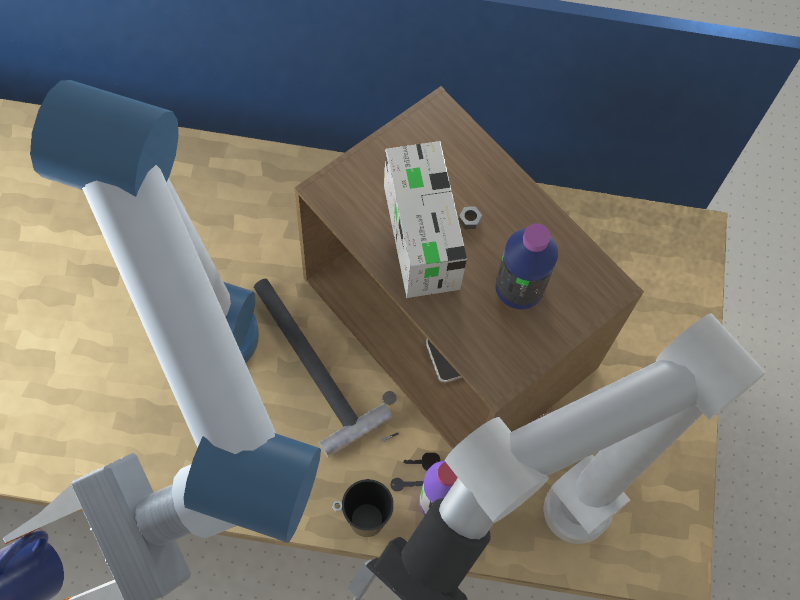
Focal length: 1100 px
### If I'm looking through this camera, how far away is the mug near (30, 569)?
1.2 metres

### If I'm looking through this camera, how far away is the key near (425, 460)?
1.6 metres

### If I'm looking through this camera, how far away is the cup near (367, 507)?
1.6 metres

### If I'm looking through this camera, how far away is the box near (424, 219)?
1.3 metres

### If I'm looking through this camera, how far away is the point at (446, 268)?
1.3 metres

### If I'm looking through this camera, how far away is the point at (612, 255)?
1.7 metres

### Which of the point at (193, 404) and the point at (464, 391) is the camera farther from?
the point at (464, 391)

